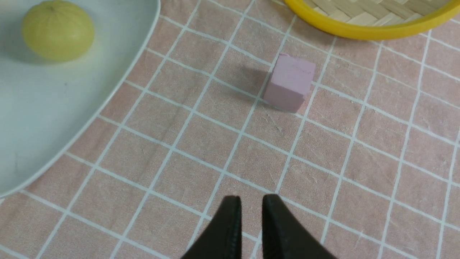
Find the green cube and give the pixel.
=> I don't see the green cube anywhere in the frame.
How wide must the gripper open to fit around the pink cube, in inches?
=> roughly 1.4 inches
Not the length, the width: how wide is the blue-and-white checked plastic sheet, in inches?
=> I can't see the blue-and-white checked plastic sheet here.
Where in the image can you see a pink tablecloth?
=> (323, 162)
